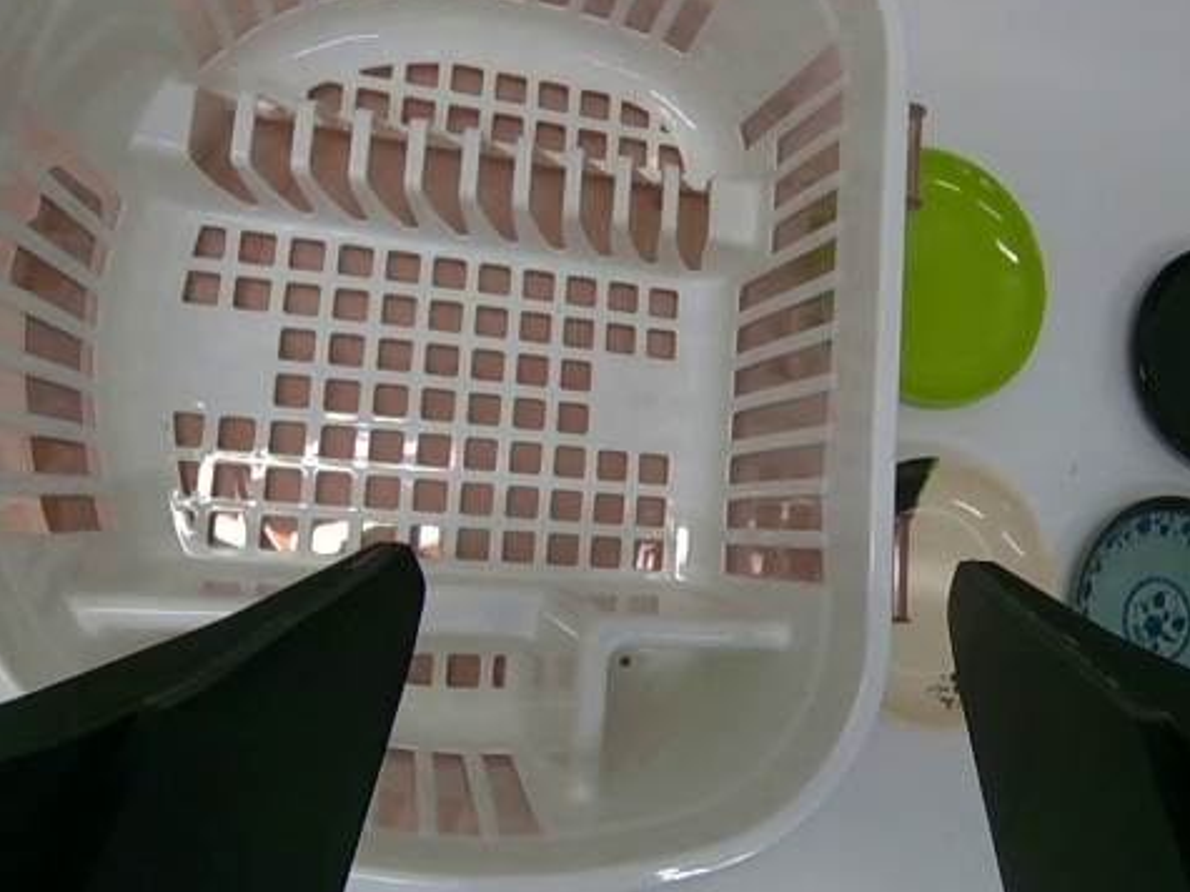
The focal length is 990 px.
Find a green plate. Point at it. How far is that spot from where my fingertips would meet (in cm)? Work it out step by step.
Where the fingertips would meet: at (679, 570), depth ≈ 14.9 cm
Green plate: at (973, 274), depth ≈ 58.8 cm
Forward = object depth - fingertip depth = 58.8 - 14.9 = 43.9 cm
Right of the fingertips ≈ 15.8 cm
Down from the fingertips ≈ -12.8 cm
Distance = sqrt(forward^2 + right^2 + down^2) = sqrt(43.9^2 + 15.8^2 + (-12.8)^2) = 48.4 cm
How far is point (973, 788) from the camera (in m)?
0.562
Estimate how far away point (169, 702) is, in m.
0.086
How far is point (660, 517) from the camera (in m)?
0.507
